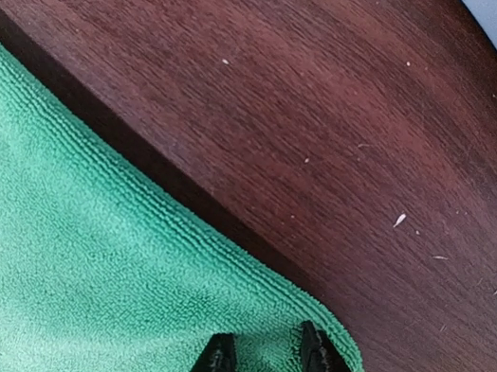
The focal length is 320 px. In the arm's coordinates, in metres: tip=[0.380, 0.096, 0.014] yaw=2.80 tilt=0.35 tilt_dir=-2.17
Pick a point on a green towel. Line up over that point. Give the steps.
Green towel: pixel (96, 289)
Spot straight below the gripper: (269, 345)
Offset right in the picture ≈ -0.054 m
Offset up in the picture ≈ 0.020 m
Picture right, in the arm's axes = (cos(yaw), sin(yaw)) = (cos(2.80), sin(2.80)) = (-0.942, 0.335)
Picture up, in the arm's axes = (-sin(yaw), cos(yaw)) = (-0.335, -0.942)
Move = offset right × picture right + offset up × picture up = -0.054 × (-0.942, 0.335) + 0.020 × (-0.335, -0.942) = (0.044, -0.037) m
New position = tip + move = (0.380, 0.096) + (0.044, -0.037) = (0.424, 0.059) m
Length of the move = √(0.044² + (-0.037)²) = 0.057 m
Lined up before moving (within 0.02 m)? 0.057 ≥ 0.02, so no
